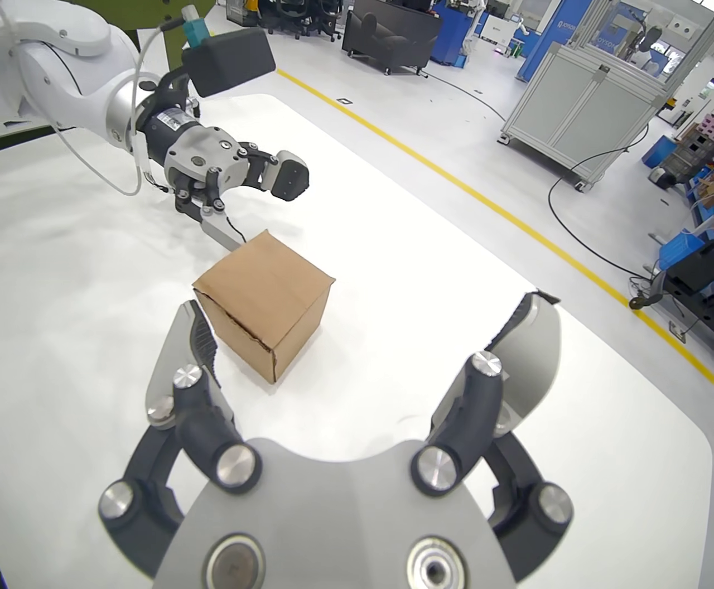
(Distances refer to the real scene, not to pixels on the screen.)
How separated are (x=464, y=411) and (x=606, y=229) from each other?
2.924m

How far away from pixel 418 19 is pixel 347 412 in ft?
14.299

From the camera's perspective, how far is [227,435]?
2.65 inches

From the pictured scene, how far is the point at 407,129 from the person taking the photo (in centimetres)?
234.9

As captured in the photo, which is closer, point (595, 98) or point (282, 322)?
point (282, 322)

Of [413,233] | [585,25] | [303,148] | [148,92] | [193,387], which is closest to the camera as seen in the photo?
[193,387]

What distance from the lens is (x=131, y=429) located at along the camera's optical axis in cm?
21.1

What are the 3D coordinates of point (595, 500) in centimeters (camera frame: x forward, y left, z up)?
(23.9, -25.3, -21.4)

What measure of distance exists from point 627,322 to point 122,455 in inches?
84.47

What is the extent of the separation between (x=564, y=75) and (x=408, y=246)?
120.35 inches

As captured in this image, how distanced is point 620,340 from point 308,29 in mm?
4981

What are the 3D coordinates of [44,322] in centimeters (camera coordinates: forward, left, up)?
(24.2, 28.3, -3.4)

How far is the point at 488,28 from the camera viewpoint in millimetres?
5012

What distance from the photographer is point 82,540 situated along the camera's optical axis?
165mm

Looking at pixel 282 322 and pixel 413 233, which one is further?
pixel 413 233

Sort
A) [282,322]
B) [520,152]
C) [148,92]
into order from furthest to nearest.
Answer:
1. [520,152]
2. [148,92]
3. [282,322]

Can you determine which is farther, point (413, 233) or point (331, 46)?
point (331, 46)

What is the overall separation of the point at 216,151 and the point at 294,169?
78mm

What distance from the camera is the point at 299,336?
0.233 metres

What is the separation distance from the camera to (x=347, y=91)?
103.04 inches

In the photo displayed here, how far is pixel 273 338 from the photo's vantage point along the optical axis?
19.3cm

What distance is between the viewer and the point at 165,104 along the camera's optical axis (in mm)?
237

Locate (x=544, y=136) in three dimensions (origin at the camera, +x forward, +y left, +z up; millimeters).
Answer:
(2425, -1935, 1434)
